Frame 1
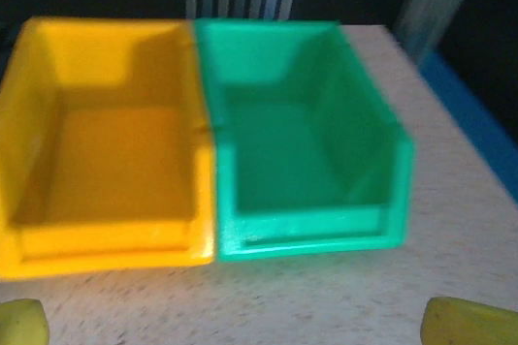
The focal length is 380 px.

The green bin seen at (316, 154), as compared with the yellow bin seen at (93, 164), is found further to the right in the image.
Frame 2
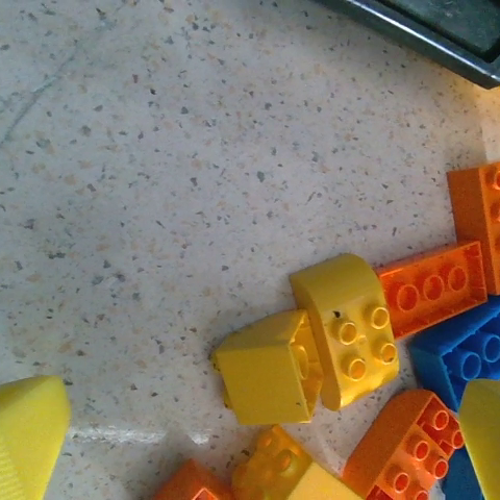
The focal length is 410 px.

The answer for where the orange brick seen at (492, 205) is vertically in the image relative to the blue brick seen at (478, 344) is up.
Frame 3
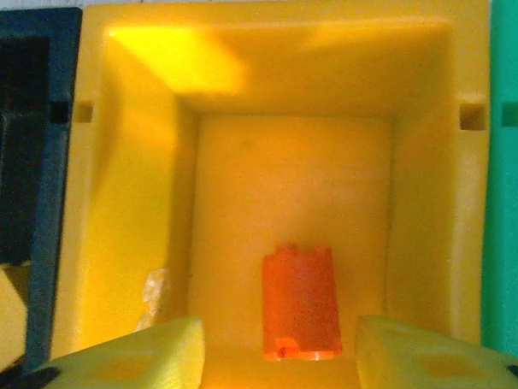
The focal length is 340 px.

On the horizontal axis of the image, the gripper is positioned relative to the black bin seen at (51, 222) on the right.
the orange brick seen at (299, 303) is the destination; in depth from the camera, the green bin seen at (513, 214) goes farther
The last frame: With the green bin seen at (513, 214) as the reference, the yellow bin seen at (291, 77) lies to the left in the picture.
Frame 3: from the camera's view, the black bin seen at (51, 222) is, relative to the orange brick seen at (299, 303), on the left.
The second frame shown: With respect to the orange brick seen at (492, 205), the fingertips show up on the left side of the frame.
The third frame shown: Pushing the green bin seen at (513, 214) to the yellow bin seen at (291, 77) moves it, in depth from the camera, farther
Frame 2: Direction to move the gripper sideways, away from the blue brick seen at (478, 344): left.
